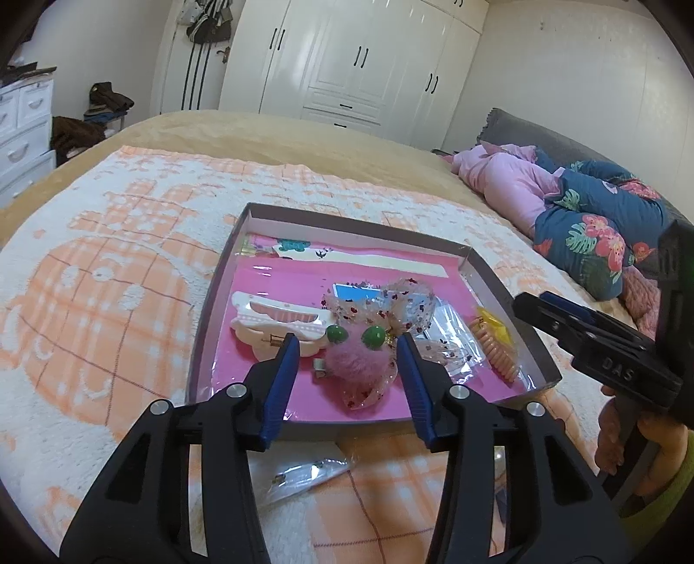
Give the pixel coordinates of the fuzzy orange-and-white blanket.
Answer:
(108, 278)

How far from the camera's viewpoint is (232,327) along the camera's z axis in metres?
0.17

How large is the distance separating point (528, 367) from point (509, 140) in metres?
1.97

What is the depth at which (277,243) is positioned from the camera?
285mm

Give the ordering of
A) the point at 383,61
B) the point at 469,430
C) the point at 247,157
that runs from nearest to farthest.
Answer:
the point at 469,430
the point at 247,157
the point at 383,61

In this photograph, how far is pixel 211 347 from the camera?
153 millimetres

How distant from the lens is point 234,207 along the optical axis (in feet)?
1.04

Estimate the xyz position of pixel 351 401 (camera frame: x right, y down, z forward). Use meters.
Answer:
(0.004, 0.081, 0.159)

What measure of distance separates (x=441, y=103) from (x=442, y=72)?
0.37 m

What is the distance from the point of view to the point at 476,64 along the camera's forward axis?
1925mm

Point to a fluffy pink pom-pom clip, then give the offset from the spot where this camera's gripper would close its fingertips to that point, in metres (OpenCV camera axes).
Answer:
[347, 364], offset (0.001, 0.017, 0.021)

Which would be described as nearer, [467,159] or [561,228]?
[561,228]

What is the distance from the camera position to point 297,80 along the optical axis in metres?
1.91

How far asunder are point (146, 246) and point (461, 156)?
1.49m

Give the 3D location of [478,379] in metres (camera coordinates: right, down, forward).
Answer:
(0.119, 0.093, 0.208)

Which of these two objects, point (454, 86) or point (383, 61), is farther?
point (454, 86)

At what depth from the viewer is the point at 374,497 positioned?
114mm

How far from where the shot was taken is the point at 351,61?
6.185 ft

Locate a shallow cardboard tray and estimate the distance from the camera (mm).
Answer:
[506,300], 279 mm
